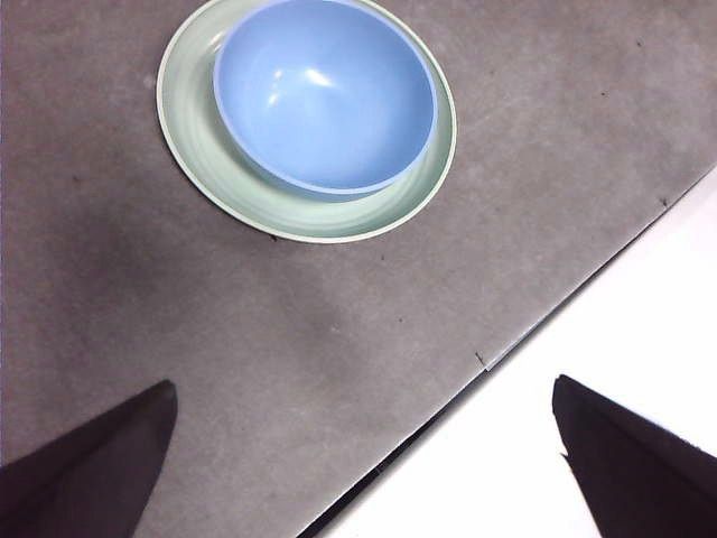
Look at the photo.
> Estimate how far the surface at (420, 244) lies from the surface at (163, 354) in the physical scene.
7.1 inches
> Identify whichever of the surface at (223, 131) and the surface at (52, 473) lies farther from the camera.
The surface at (223, 131)
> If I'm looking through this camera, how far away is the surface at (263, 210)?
13.0 inches
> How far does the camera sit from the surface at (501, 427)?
13.0 inches
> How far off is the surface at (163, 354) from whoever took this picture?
11.6 inches
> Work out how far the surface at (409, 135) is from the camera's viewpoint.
13.8 inches
